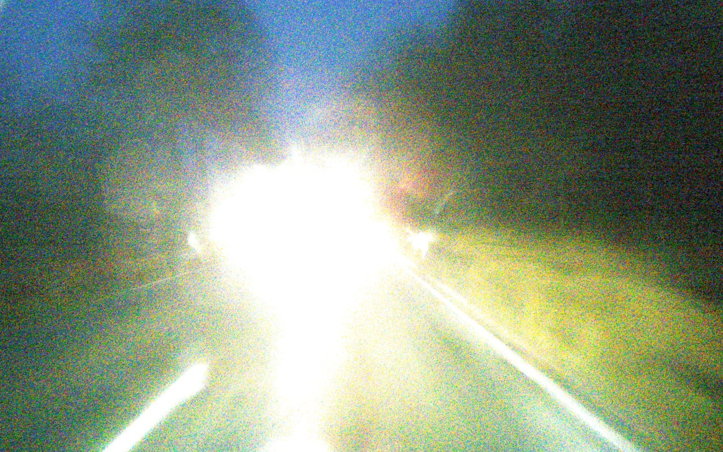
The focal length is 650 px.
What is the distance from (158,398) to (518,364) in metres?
3.92

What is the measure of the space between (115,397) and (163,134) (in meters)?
33.3

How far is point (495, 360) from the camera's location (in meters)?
7.50

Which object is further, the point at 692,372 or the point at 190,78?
the point at 190,78

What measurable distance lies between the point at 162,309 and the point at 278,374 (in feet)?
18.7

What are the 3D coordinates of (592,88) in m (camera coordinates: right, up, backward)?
(9.34, 5.27, -26.15)

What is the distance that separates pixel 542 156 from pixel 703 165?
11.4m

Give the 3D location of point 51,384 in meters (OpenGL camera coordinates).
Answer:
(-3.00, -1.46, -6.32)

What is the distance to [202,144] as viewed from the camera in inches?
1866

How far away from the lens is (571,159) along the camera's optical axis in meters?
20.9

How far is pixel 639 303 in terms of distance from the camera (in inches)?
387

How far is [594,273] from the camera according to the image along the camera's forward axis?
15.5m

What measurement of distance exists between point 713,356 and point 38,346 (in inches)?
311

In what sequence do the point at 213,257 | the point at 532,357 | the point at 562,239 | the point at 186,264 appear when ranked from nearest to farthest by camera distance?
1. the point at 532,357
2. the point at 562,239
3. the point at 186,264
4. the point at 213,257

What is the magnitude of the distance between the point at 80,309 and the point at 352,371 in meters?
7.47

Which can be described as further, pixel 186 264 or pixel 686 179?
pixel 186 264

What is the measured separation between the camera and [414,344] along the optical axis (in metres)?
8.41

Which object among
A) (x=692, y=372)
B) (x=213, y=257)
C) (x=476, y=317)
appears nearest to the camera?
(x=692, y=372)

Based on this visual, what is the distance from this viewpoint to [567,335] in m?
7.67

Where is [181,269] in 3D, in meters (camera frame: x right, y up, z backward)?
(-6.49, -1.51, -23.53)

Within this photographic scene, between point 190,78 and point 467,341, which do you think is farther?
point 190,78

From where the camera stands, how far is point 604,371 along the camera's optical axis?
20.1 ft

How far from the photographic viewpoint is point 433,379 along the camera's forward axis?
6.55m
